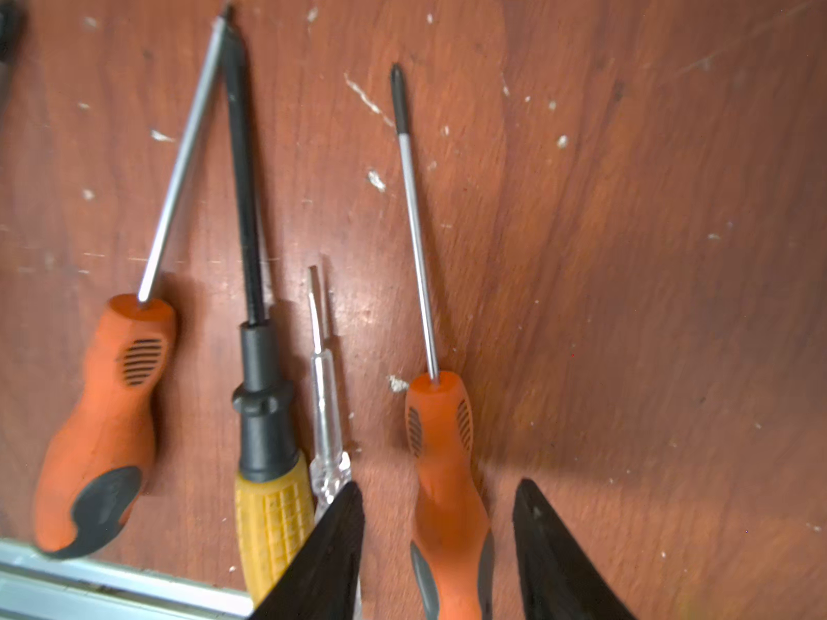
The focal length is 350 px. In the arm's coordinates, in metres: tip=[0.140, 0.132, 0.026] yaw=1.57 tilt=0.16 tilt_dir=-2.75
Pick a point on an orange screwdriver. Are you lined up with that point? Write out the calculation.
Orange screwdriver: at (441, 424)
Spot straight below the gripper: (437, 487)
Error right in the image ~ 0.001 m
Error up in the image ~ 0.018 m
Image right, in the arm's axes = (cos(yaw), sin(yaw)) = (cos(1.57), sin(1.57)) = (0.001, 1.000)
Image up, in the arm's axes = (-sin(yaw), cos(yaw)) = (-1.000, 0.001)
Move = error right * image right + error up * image up = 0.001 * (0.001, 1.000) + 0.018 * (-1.000, 0.001) = (-0.018, 0.001) m
Target = tip + move = (0.140, 0.132) + (-0.018, 0.001) = (0.122, 0.133) m
Distance to move = sqrt((-0.018)**2 + 0.001**2) = 0.018 m
Lined up (within 0.02 m)? 0.018 < 0.02, so yes
